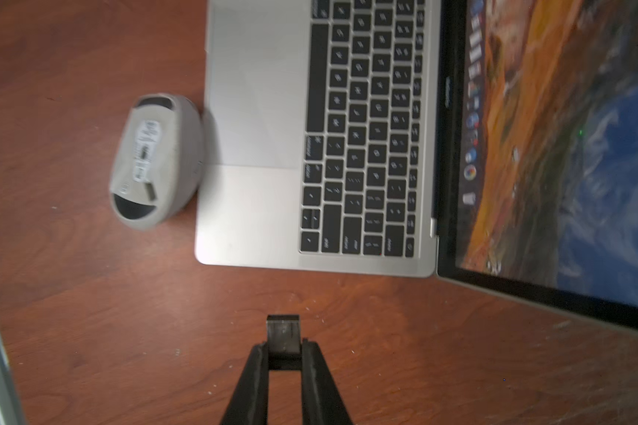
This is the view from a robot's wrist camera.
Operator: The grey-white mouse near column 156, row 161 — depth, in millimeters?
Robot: 188
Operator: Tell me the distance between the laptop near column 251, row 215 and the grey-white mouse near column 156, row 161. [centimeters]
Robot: 8.4
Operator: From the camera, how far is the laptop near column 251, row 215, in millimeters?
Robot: 225
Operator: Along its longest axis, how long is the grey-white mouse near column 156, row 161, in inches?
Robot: 4.0
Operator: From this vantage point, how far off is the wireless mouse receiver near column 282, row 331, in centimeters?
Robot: 8.6
